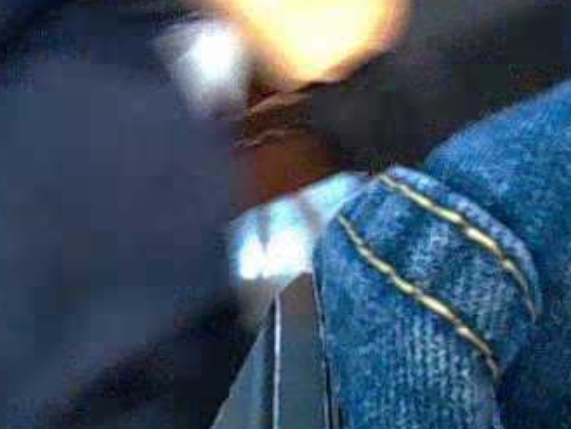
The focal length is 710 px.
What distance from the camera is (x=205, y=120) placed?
27.1cm

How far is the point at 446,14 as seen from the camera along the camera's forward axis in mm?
305

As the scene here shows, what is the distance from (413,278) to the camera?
0.067 metres

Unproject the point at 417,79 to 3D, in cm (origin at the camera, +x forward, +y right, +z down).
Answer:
(30.2, 5.7, -5.9)

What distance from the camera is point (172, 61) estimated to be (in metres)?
0.277

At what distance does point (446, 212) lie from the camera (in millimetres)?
69

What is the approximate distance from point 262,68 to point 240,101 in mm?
17

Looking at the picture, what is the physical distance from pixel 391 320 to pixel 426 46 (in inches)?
9.97

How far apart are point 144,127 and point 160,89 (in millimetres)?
17

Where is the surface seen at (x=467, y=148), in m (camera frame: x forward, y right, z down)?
(0.078, 0.020, -0.007)

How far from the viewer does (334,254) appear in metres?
0.075

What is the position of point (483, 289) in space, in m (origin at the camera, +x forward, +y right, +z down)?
(0.065, 0.018, 0.007)

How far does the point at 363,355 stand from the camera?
6.8 cm

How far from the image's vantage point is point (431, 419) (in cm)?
6.3

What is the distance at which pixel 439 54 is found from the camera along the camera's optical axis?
30.3cm
